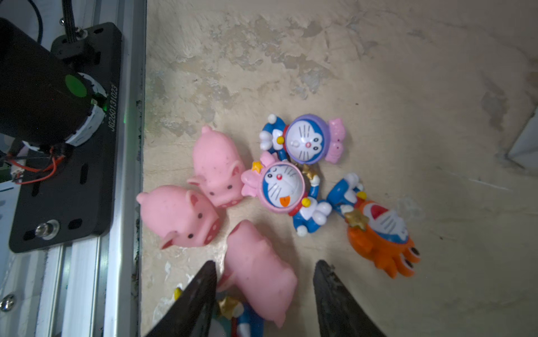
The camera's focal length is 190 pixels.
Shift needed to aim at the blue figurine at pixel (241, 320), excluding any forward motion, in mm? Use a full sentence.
In the plane normal to the approach direction, the tool must move to align with the blue figurine at pixel (241, 320) by 11 millimetres left and 23 millimetres down.
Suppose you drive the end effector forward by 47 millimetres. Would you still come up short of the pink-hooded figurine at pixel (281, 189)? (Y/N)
N
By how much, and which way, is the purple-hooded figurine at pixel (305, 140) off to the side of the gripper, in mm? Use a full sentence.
The side offset from the fingertips to the purple-hooded figurine at pixel (305, 140) works out to 24 millimetres right.
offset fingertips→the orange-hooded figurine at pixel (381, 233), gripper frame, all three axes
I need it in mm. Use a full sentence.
Relative to the gripper's fingertips, the orange-hooded figurine at pixel (381, 233) is positioned 56 millimetres right, 20 millimetres up and 5 millimetres forward.
